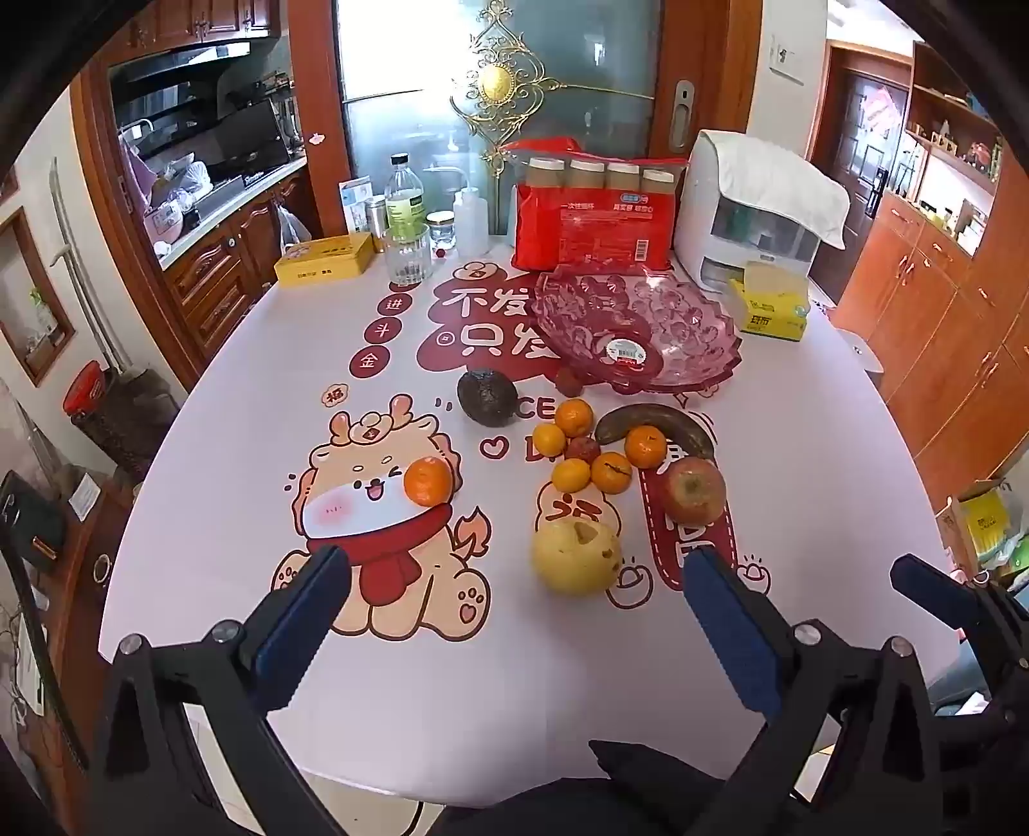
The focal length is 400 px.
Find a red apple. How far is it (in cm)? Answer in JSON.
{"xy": [695, 490], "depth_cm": 32.2}
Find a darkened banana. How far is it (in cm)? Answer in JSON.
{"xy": [655, 422], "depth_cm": 40.0}
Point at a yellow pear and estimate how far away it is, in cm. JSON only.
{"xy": [575, 554], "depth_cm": 27.8}
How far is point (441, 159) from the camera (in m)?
0.63
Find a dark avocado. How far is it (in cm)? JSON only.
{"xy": [486, 397], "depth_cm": 38.9}
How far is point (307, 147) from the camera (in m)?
0.56
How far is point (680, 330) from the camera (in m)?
0.50
